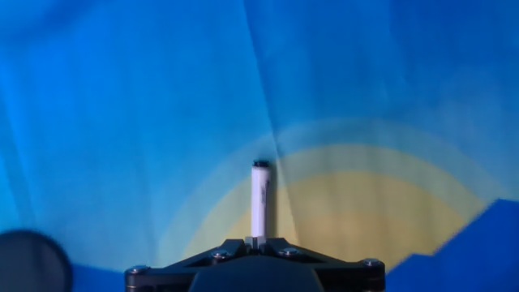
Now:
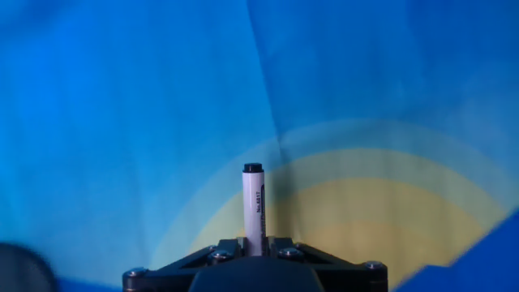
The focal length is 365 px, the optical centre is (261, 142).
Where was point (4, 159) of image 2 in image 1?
out of view
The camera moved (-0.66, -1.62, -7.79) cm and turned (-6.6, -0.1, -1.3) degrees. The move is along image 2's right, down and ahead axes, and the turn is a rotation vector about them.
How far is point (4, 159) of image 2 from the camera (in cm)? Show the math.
Same point in image 1: out of view, so can't triangulate
Depth ≈ 38.0 cm
